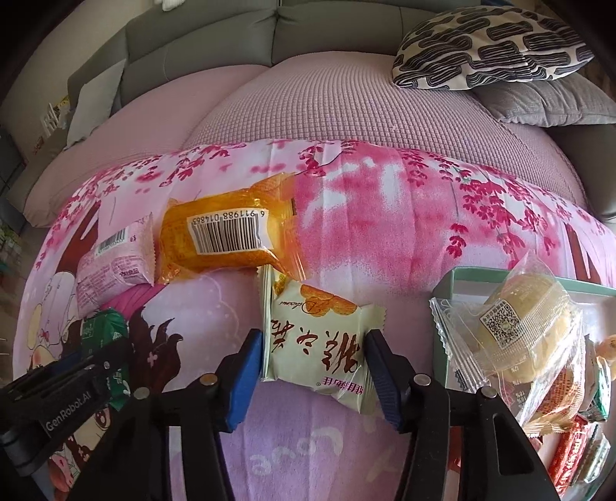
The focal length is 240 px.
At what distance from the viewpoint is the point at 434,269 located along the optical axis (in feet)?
0.474

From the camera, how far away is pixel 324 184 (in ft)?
0.601

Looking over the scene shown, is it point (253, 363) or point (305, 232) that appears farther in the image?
point (305, 232)

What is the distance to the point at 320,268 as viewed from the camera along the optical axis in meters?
0.151

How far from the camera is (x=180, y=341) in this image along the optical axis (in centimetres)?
13.6

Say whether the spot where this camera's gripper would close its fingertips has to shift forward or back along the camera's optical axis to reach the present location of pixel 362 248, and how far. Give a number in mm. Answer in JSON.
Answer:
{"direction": "forward", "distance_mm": 26}

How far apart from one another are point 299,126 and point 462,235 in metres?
0.216

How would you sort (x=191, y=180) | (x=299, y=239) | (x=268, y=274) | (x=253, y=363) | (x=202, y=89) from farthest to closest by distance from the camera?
(x=202, y=89)
(x=191, y=180)
(x=299, y=239)
(x=268, y=274)
(x=253, y=363)

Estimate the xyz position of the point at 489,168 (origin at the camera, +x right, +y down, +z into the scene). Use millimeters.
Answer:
(198, -115, 191)

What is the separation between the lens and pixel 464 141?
0.214 metres

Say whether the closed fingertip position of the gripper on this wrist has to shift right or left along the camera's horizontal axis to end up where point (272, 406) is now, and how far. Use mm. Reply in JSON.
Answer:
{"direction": "left", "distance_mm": 23}

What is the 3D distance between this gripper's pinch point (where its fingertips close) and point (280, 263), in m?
0.046

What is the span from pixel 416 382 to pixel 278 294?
0.084 metres

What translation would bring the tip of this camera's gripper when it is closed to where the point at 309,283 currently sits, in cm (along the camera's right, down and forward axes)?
(-0.3, -3.0, 1.8)

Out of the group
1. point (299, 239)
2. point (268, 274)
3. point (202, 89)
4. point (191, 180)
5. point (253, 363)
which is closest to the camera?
point (253, 363)

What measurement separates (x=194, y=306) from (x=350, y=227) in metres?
0.122

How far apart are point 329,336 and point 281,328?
0.025 metres

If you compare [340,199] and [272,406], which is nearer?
[272,406]

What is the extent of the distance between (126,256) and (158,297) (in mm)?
42

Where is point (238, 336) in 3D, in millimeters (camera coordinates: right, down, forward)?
(-45, 39, 136)

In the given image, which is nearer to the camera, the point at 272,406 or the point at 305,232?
the point at 272,406

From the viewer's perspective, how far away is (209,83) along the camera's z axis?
1.440 feet

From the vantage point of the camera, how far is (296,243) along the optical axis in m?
0.147

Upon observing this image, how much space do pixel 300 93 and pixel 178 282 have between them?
30.7 cm

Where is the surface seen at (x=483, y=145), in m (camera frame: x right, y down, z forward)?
(0.214, -0.159, 0.207)

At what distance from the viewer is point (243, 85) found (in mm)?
368

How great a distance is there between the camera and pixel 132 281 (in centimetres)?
14.9
